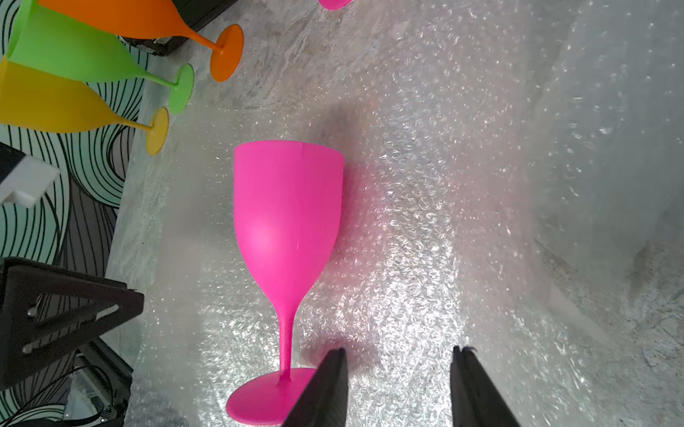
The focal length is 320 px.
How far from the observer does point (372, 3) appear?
0.904ft

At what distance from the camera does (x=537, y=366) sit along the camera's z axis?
0.17 metres

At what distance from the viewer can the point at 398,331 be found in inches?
8.96

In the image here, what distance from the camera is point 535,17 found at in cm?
18.1

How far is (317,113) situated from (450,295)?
0.20 metres

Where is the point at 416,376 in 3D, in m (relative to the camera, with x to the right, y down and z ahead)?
(0.052, 0.102, 0.216)

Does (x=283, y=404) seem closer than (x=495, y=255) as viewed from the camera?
No

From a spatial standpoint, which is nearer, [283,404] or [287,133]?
[283,404]

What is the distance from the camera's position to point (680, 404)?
0.13 metres

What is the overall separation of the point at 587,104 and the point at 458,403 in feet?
0.56

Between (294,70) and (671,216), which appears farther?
(294,70)

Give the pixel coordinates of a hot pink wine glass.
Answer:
(288, 216)

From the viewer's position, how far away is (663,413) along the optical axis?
0.14 meters

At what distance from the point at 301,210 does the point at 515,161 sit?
14.7 centimetres

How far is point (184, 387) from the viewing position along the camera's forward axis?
0.39 meters

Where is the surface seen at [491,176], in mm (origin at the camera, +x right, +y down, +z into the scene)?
(98, -22, 192)

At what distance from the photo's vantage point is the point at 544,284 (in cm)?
17.0

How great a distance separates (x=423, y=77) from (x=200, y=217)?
12.28 inches
